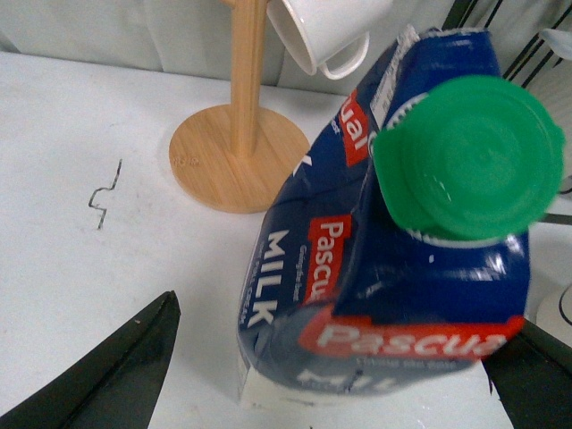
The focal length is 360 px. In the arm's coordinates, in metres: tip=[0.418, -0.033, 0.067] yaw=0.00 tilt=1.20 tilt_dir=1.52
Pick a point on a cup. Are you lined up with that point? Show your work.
Cup: pixel (315, 29)
Where the gripper would land if it went straight down: (317, 295)
Error right in the picture ≈ 0.007 m
Error up in the picture ≈ 0.175 m
Picture right, in the arm's axes = (cos(yaw), sin(yaw)) = (cos(0.00), sin(0.00)) = (1.000, 0.000)
Picture up, in the arm's axes = (-sin(yaw), cos(yaw)) = (0.000, 1.000)
Move = error right * picture right + error up * picture up = 0.007 * (1.000, 0.000) + 0.175 * (0.000, 1.000) = (0.007, 0.175) m
Goal = tip + move = (0.418, -0.033) + (0.007, 0.175) = (0.425, 0.142) m
Distance to move = sqrt(0.007^2 + 0.175^2) = 0.175 m
Lined up (within 0.02 m)? 0.175 >= 0.02, so no
